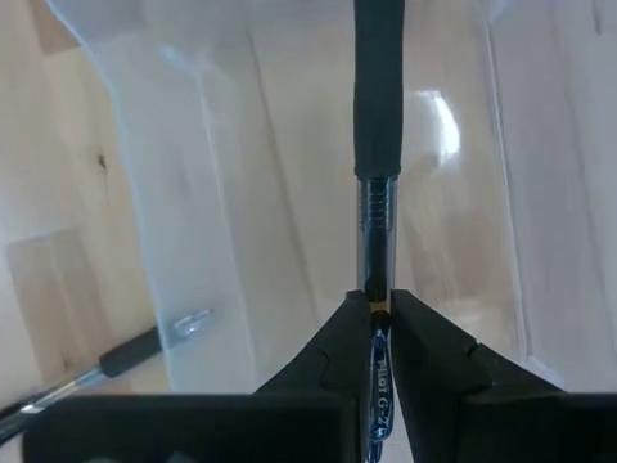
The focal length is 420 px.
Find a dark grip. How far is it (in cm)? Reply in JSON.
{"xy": [382, 161], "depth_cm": 9.5}
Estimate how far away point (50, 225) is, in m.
0.185
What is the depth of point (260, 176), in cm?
17.8
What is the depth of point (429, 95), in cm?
17.1
